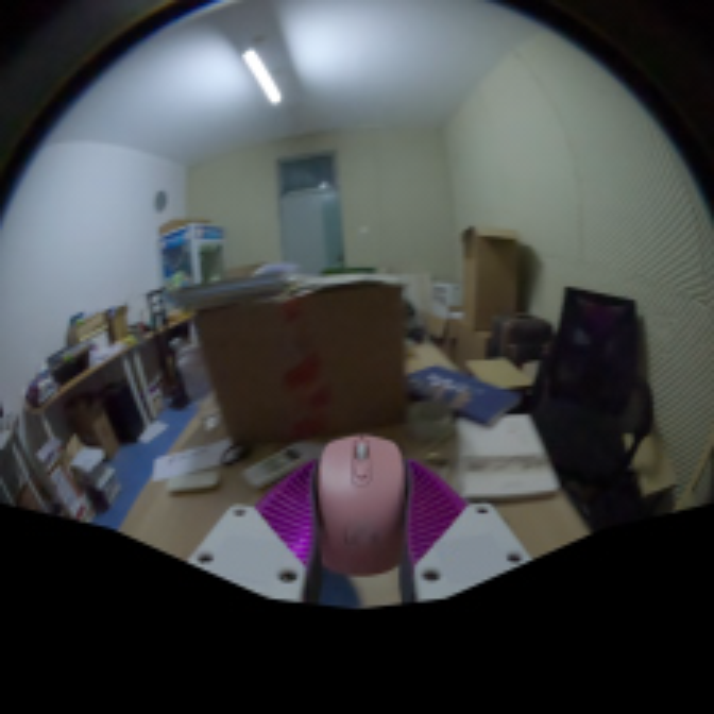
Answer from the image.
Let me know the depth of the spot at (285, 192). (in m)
3.37 m, roughly.
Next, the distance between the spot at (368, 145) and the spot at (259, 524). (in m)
About 4.28 m apart.
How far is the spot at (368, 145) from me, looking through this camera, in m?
3.09 m or so.
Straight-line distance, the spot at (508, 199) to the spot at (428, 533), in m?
They're about 2.73 m apart.
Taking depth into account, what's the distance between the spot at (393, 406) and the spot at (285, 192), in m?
approx 3.84 m
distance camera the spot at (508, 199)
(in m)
1.94 m from the camera.
